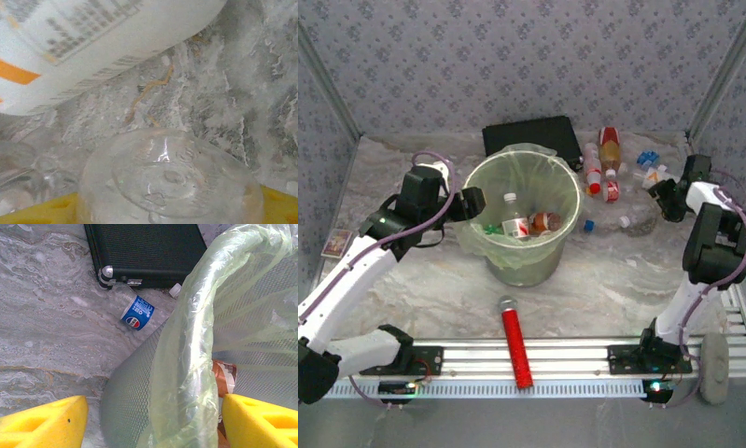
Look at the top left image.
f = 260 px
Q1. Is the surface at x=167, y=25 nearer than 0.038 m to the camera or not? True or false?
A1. False.

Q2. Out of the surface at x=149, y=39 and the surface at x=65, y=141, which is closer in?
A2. The surface at x=149, y=39.

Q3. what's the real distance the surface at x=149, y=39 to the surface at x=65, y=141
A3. 0.12 m.

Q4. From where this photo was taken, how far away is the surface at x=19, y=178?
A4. 0.13 m.

